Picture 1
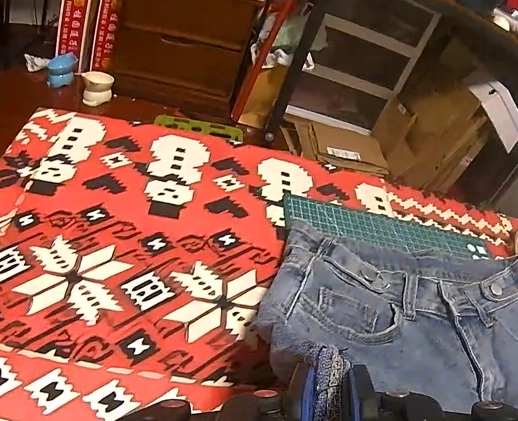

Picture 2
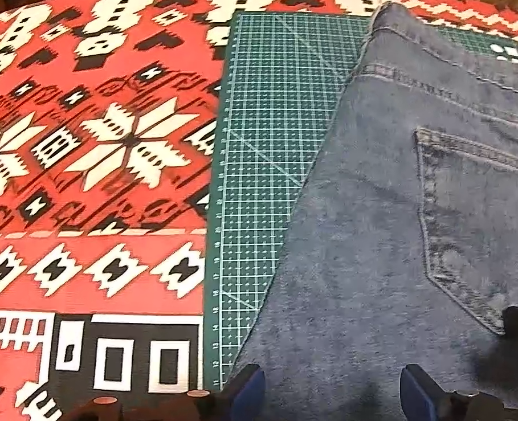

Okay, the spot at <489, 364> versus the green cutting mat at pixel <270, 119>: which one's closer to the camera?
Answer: spot at <489, 364>
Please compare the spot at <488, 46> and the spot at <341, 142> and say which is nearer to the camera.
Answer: spot at <341, 142>
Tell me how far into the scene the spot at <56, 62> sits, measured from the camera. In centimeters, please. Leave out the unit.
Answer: 36.4
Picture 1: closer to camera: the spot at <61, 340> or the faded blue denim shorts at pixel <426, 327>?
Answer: spot at <61, 340>
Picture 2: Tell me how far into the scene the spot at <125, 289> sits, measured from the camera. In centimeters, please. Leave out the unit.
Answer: 24.4
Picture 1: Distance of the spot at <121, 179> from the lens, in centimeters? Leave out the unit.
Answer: 43.1
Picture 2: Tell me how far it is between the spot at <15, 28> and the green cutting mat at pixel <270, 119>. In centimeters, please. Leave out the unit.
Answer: 35.5
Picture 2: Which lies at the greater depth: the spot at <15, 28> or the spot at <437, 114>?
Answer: spot at <15, 28>
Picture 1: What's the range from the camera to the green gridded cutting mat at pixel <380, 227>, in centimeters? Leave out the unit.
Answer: 49.2
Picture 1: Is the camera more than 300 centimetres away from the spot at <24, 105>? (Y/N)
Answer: N
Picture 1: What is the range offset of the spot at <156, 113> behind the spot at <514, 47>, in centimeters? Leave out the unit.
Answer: 30.0
